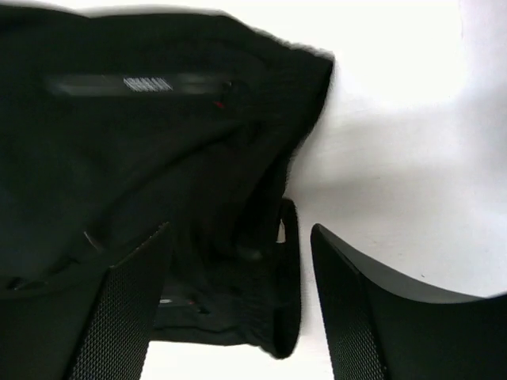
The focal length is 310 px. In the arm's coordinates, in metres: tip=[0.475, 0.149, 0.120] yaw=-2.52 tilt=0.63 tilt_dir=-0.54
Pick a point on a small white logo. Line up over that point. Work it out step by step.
Small white logo: pixel (139, 85)
Going straight down, the gripper lands at: (279, 180)
Error right in the image ≈ -0.115 m
Error up in the image ≈ 0.069 m
Image right, in the arm's axes = (cos(yaw), sin(yaw)) = (cos(-2.52), sin(-2.52)) = (-0.813, -0.582)
Image up, in the arm's axes = (-sin(yaw), cos(yaw)) = (0.582, -0.813)
Move = error right × image right + error up × image up = -0.115 × (-0.813, -0.582) + 0.069 × (0.582, -0.813) = (0.134, 0.011) m
Target = tip + move = (0.475, 0.149) + (0.134, 0.011) = (0.609, 0.160) m
Distance to move = √(0.134² + 0.011²) = 0.134 m
Lined up to begin with (within 0.02 m)? 0.134 ≥ 0.02, so no
